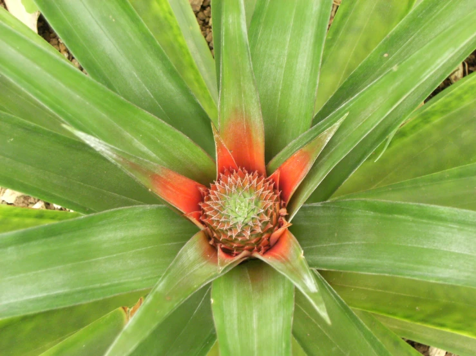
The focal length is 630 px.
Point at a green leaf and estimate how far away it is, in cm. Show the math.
Position in the image: (153, 176)
Edge pixels: (71, 128), (199, 207)
Apparent size = √((199 - 71)² + (207 - 128)²) = 150 px
True size ≈ 10.0 cm
Distance from the camera = focal length · true size / apparent size = 630 · 10.0 / 150 = 42.0 cm
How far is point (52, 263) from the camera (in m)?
0.407
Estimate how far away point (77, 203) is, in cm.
49.4
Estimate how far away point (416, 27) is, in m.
0.479
